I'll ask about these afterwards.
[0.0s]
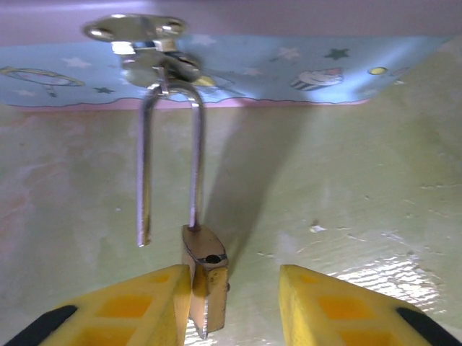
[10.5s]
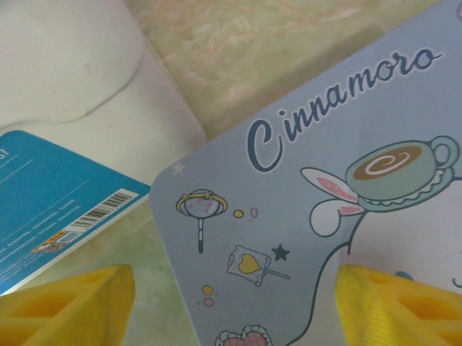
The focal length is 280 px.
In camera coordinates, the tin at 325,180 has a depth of ten centimetres.
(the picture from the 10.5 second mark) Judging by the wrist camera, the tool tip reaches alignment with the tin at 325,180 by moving up.
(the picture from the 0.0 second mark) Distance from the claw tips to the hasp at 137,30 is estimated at seven centimetres.
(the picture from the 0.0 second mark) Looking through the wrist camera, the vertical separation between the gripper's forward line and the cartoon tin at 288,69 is six centimetres up.
